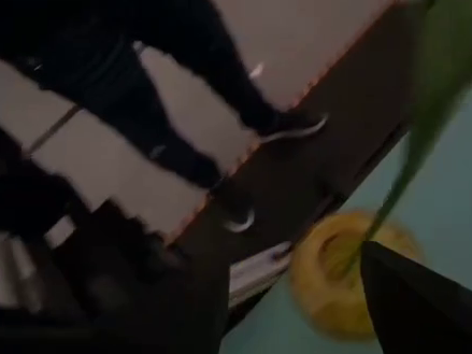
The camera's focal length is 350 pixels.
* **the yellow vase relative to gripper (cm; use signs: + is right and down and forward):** 2.2, 5.2, 5.3
